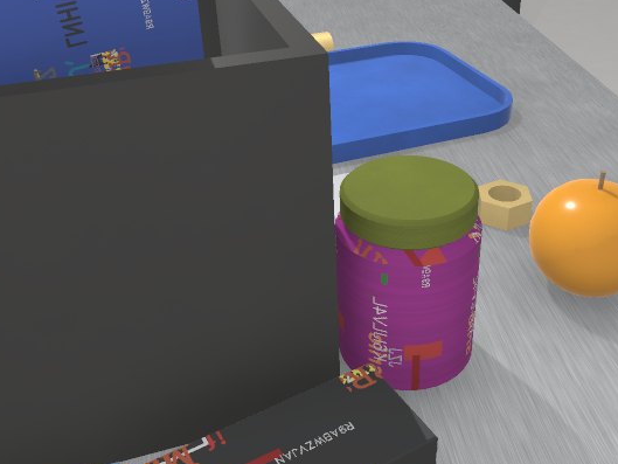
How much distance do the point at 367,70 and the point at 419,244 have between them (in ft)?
1.400

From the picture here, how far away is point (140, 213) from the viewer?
10.29 inches

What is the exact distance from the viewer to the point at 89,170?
0.812 ft

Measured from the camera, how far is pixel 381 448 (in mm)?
272

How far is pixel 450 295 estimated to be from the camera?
1.023ft

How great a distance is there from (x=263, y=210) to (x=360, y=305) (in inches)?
2.93

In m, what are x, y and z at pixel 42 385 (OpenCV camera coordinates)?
(-0.103, 0.059, 0.289)

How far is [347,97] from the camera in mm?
638

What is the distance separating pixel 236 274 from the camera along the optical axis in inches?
11.29

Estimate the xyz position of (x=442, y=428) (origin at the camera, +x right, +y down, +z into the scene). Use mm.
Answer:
(60, 88, 326)

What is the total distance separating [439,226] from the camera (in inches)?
11.53

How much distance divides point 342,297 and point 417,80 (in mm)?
383

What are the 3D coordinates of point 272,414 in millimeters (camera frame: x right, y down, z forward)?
(-14, 71, 289)

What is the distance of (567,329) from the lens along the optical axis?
375 millimetres

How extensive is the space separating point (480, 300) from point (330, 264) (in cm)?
13.5

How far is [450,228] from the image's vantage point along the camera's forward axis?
0.296 m
